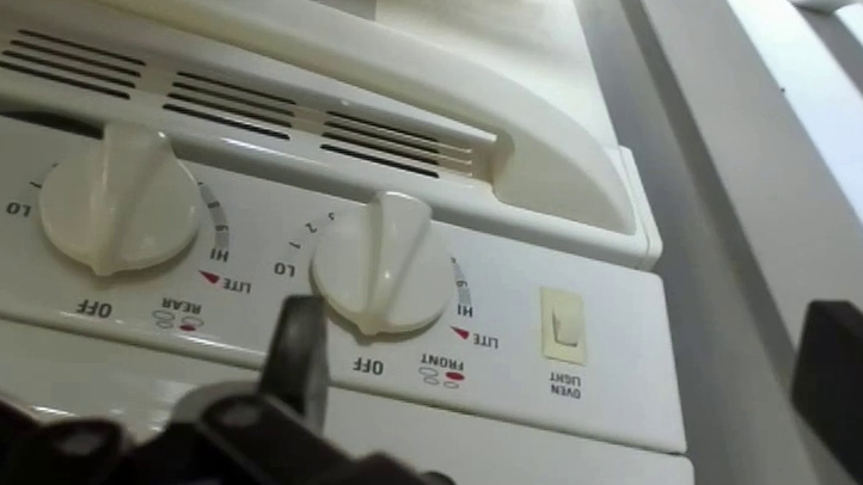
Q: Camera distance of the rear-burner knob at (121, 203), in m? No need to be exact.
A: It's roughly 0.28 m from the lens.
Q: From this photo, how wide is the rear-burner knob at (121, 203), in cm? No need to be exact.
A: Maybe 5 cm.
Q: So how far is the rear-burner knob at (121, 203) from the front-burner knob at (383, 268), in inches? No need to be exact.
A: 3 in or so.
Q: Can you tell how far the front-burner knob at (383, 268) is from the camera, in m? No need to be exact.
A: The front-burner knob at (383, 268) sits about 0.29 m away.
